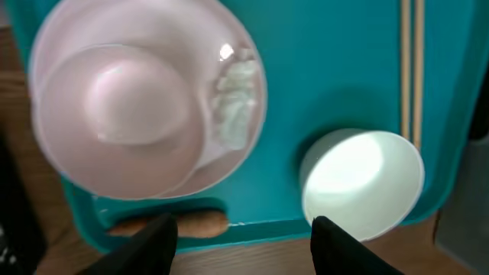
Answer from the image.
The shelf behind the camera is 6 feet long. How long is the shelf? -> 6 feet
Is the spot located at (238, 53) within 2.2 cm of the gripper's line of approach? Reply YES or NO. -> NO.
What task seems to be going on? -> The gripper seems to be clearing or arranging tableware on a tray.
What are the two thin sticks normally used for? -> They look like chopsticks, which are used for picking up food.
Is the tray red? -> No
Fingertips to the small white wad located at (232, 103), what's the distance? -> Distance from the claw tips to the small white wad located at (232, 103) is estimated at 13.5 cm.
